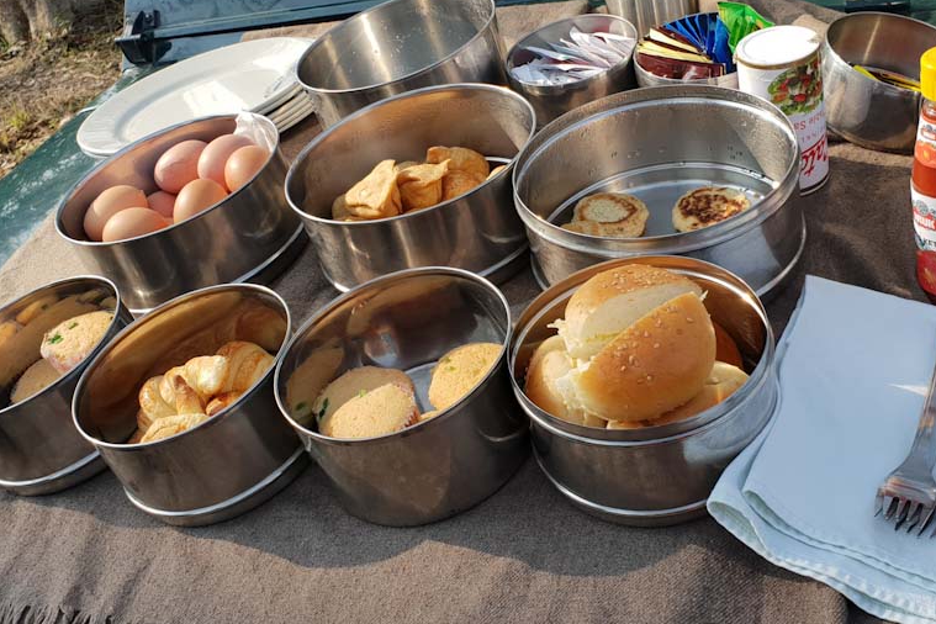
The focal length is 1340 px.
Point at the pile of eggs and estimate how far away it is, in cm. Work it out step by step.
Location: (176, 188)
Endpoints: (84, 232), (260, 147)
Span in pixels = sqrt((260 - 84)^2 + (232 - 147)^2) = 195 px
Actual span ≈ 15.9 cm
Distance = focal length * actual span / span in pixels = 1340 * 15.9 / 195 = 109.3 cm
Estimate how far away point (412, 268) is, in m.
0.94
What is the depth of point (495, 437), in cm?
79.2
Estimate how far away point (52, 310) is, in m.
0.98
